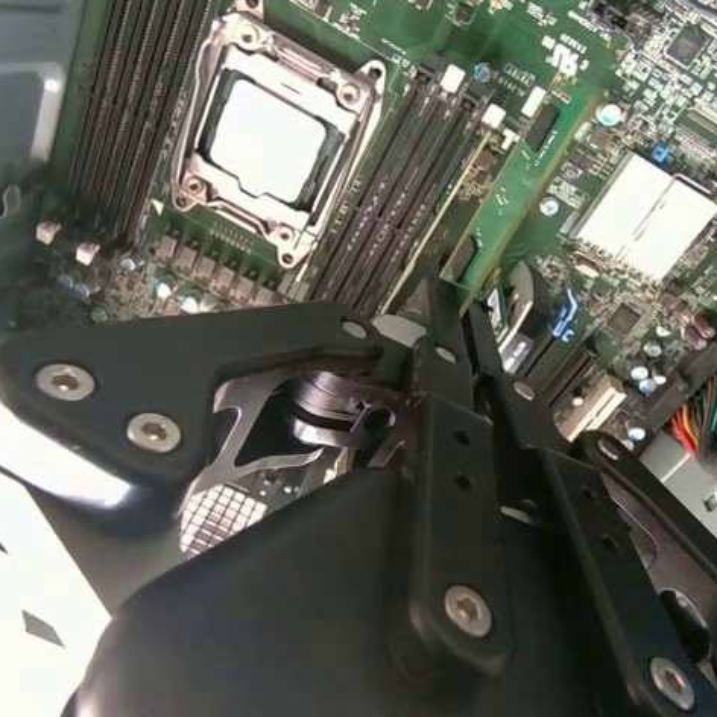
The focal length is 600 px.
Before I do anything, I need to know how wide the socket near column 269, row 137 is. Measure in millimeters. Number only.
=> 74
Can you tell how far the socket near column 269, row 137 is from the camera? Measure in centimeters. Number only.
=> 25.9
